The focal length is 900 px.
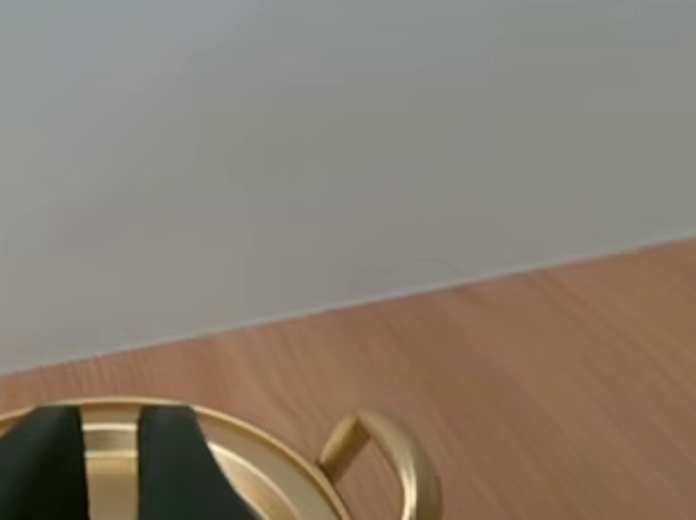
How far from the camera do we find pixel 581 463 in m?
0.372

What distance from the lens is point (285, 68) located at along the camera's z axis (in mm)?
413

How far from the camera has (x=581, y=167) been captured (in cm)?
48.6

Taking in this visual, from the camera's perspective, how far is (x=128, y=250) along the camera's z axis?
43.2 cm

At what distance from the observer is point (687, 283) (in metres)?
0.487

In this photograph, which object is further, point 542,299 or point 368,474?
point 542,299

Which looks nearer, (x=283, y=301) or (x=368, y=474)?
(x=368, y=474)

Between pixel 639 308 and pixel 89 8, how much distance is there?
29.9cm

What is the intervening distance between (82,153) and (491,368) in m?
0.213

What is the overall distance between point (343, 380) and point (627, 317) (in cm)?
14.4

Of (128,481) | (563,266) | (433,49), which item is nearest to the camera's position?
(128,481)

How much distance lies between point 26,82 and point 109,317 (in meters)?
0.129

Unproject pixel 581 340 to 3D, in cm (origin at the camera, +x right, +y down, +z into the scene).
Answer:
(10.7, 3.7, 44.5)

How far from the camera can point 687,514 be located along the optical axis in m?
0.347

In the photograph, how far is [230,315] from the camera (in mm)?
466

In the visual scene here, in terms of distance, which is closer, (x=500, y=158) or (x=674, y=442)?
(x=674, y=442)

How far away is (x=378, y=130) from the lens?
442mm

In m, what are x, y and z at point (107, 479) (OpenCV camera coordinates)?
(-0.077, 0.070, 0.282)

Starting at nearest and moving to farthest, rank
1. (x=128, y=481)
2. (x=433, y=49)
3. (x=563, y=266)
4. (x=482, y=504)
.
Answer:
(x=128, y=481) < (x=482, y=504) < (x=433, y=49) < (x=563, y=266)

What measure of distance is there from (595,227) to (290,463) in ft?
0.949

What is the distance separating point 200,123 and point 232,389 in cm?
12.6

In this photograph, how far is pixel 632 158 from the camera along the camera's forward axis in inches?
19.37

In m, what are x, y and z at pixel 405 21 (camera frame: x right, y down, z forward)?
(0.026, -0.110, 0.420)
